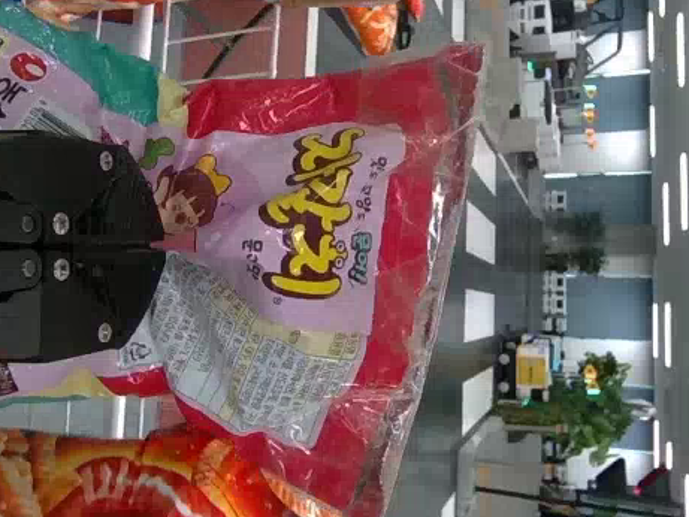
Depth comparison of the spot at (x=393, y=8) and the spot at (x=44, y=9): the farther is the spot at (x=393, y=8).
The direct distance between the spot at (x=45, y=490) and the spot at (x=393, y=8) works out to 1.08 m.
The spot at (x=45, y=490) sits 0.24 m from the camera.
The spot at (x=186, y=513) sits 0.24 m from the camera.
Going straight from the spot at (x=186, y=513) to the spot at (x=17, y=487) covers 0.07 m.
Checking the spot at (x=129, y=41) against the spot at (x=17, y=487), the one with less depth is the spot at (x=17, y=487).
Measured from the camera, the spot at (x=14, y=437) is 0.25 m away.
